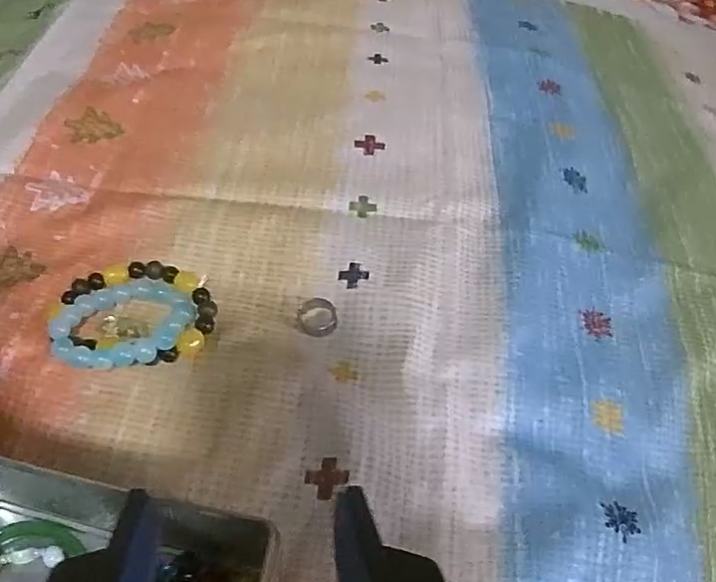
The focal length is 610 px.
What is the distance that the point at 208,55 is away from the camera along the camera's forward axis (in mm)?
457

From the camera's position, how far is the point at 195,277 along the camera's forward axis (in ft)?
1.05

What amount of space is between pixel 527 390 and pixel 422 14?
0.39m

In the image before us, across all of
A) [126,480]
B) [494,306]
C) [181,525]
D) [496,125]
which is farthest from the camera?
[496,125]

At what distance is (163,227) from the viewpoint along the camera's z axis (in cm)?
34.2

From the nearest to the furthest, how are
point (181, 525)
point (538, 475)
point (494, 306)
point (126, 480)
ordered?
point (181, 525), point (126, 480), point (538, 475), point (494, 306)

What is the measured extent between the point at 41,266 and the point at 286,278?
5.50 inches

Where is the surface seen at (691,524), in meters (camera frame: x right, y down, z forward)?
(0.173, 0.109, 0.260)

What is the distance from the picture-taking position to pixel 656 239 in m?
0.38

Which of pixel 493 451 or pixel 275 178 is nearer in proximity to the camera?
pixel 493 451

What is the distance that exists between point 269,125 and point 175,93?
0.08 m

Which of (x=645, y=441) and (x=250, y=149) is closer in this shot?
(x=645, y=441)

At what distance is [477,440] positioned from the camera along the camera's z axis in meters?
0.28

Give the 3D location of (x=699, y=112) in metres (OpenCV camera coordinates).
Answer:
(0.331, -0.176, 0.505)

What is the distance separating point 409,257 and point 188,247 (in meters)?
0.12

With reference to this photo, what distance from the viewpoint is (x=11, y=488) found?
205 mm

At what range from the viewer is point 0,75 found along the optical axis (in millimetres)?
434

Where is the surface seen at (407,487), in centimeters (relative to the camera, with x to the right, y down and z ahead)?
(2.3, 8.5, 25.8)

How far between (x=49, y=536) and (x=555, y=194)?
1.157 ft

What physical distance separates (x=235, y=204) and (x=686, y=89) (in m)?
0.47

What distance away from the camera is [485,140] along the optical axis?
41.7cm

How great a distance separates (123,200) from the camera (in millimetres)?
352

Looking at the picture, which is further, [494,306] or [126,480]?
[494,306]
